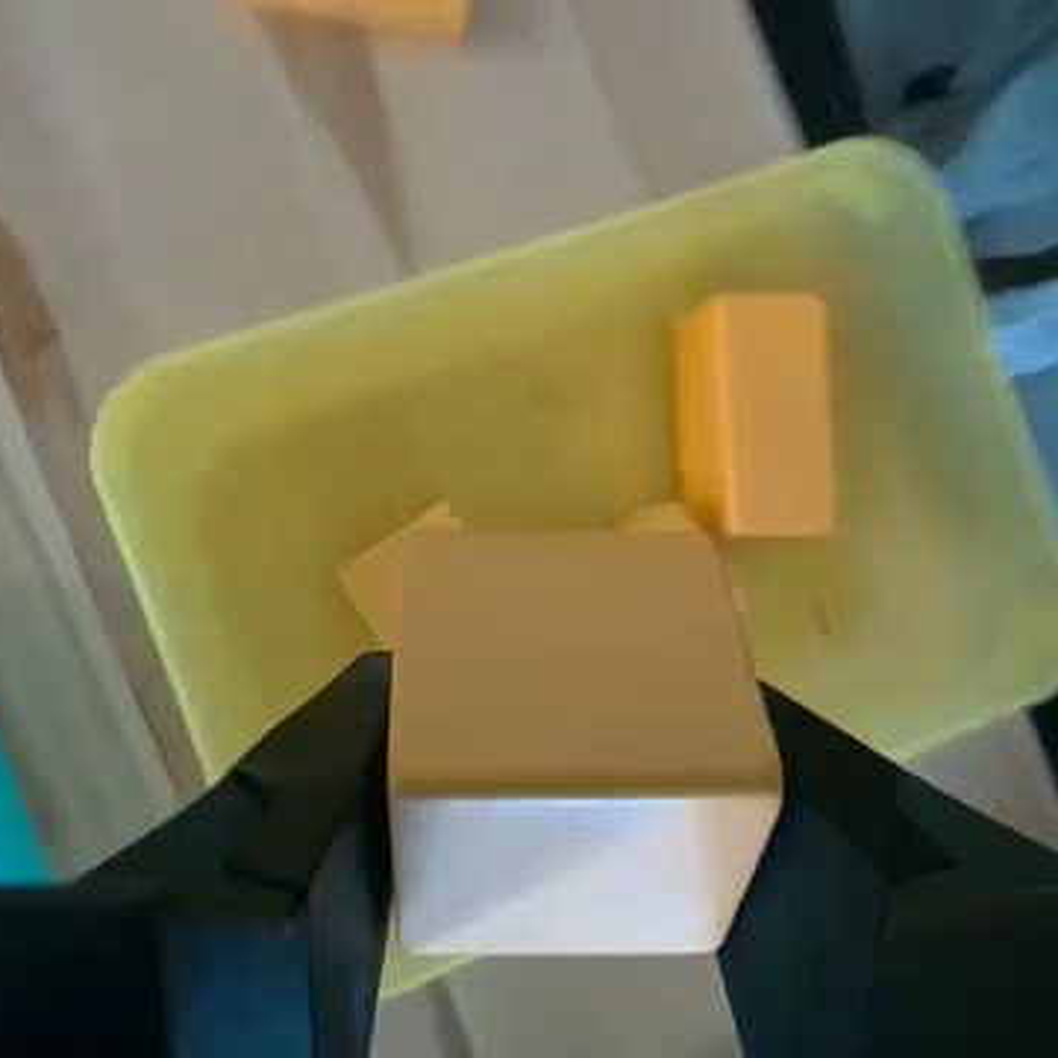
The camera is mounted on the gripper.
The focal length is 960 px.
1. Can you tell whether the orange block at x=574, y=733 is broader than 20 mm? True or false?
True
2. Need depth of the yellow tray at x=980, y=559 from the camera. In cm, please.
23.8 cm
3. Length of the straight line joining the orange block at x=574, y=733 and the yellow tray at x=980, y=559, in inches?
8.0 in
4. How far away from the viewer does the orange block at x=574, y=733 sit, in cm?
7.6 cm
